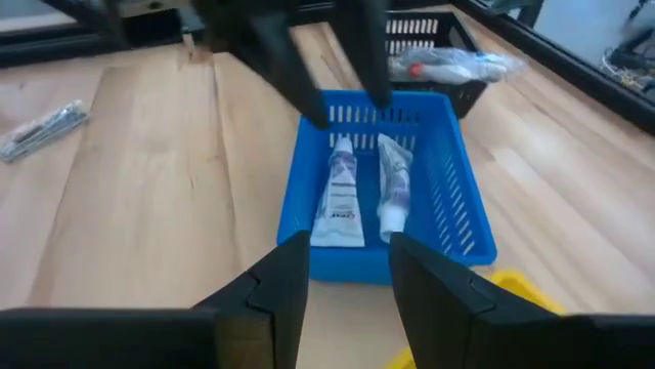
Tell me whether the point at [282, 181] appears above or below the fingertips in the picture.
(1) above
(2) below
(1) above
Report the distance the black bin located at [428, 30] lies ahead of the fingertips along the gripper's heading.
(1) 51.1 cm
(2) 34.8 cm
(2) 34.8 cm
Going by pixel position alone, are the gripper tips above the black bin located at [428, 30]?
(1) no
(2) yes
(1) no
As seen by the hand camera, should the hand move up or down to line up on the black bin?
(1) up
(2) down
(1) up
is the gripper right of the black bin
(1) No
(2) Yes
(1) No
